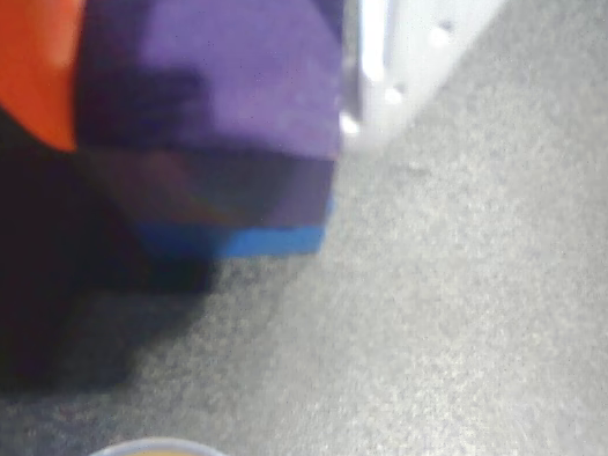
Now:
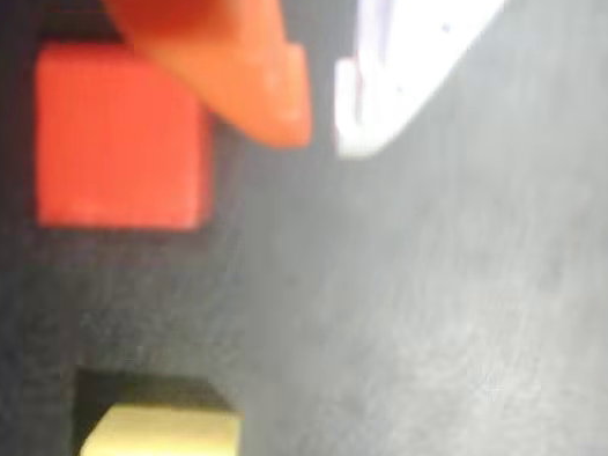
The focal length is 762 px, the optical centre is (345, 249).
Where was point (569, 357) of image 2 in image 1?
out of view
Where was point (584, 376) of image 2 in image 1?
out of view
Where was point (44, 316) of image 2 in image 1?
out of view
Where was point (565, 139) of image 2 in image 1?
out of view
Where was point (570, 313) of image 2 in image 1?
out of view
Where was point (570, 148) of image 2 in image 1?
out of view
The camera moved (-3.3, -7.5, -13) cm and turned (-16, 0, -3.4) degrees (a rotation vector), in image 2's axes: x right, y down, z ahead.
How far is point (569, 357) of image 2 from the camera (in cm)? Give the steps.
Match in image 1: out of view, so can't triangulate
Depth ≈ 17.7 cm
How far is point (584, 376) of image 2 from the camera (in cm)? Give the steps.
Match in image 1: out of view, so can't triangulate
Depth ≈ 17.9 cm
